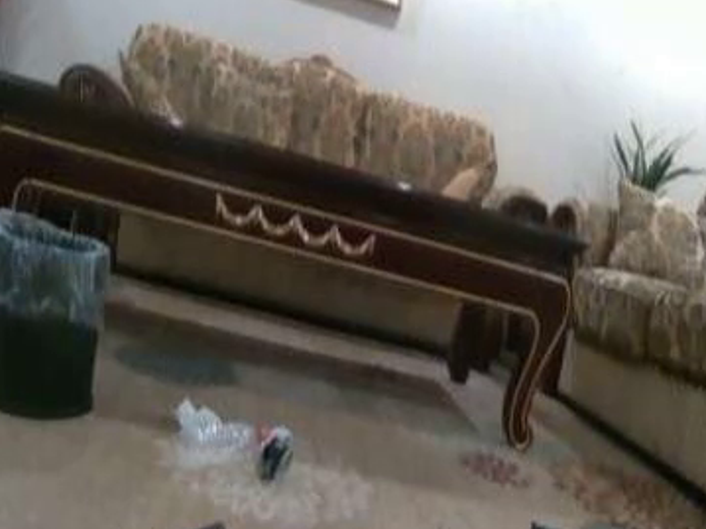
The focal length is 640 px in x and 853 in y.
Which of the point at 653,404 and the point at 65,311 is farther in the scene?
the point at 653,404

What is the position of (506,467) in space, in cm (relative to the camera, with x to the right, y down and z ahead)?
(41.6, 41.0, 168.4)

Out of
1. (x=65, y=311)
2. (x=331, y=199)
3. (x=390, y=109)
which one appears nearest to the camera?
(x=65, y=311)

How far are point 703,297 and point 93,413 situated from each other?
165.5 cm

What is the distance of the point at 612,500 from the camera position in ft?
5.326

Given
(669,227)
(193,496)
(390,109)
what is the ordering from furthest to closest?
(390,109)
(669,227)
(193,496)

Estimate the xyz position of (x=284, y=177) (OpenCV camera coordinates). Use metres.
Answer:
(-0.185, -0.174, 1.748)

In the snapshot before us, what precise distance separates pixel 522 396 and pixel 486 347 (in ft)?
3.610

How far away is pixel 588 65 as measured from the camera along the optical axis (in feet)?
12.790

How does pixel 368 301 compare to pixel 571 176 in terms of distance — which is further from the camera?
pixel 571 176

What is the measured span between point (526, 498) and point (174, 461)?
823mm

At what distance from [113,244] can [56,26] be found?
1355 mm

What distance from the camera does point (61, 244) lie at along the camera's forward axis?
1.227m

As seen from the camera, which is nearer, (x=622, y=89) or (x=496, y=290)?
(x=496, y=290)

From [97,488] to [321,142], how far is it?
98.60 inches

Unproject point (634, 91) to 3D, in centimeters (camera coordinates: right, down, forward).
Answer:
(171.7, -78.4, 393.4)

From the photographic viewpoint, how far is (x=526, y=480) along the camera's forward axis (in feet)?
5.285

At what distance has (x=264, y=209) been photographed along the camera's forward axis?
1757 mm

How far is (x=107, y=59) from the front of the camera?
356.6cm

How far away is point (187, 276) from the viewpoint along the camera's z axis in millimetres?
2857

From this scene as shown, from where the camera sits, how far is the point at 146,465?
1.158m

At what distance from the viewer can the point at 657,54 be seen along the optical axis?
394.0 cm

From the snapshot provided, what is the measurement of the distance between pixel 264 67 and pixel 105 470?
8.424 feet
